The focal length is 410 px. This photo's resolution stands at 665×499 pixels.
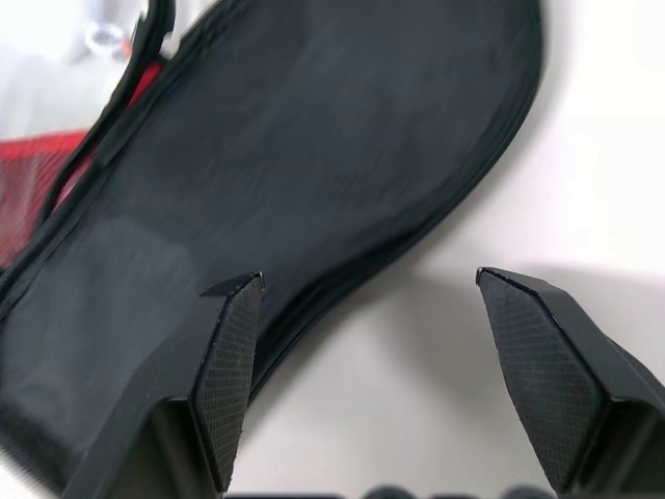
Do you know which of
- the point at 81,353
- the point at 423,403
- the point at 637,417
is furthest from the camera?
the point at 81,353

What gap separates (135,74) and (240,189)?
0.088m

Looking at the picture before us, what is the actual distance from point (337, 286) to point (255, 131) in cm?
7.9

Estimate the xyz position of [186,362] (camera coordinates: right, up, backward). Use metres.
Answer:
(-0.022, -0.018, -0.065)

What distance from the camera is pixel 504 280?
94 millimetres

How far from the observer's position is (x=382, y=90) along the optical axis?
14.6 cm

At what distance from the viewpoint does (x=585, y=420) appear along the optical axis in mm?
63

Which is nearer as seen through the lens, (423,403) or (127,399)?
(127,399)

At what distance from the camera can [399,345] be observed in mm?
126

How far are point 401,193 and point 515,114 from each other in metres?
0.045

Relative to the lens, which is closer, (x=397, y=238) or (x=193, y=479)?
(x=193, y=479)

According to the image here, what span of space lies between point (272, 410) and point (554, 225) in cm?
10.6

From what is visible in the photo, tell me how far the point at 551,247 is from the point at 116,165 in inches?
7.05

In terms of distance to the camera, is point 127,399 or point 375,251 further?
point 375,251

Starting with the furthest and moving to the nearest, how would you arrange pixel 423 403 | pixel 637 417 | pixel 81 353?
pixel 81 353 > pixel 423 403 > pixel 637 417

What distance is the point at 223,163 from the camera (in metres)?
0.169

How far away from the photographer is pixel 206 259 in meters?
0.153

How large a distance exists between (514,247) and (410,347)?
1.74 inches

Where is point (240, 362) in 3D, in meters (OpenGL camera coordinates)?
(-0.017, -0.023, -0.082)

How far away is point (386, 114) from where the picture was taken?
0.465ft

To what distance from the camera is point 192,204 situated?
167 mm

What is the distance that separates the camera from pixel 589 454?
63 mm

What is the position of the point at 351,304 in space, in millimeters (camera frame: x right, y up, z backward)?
(8, -18, -136)
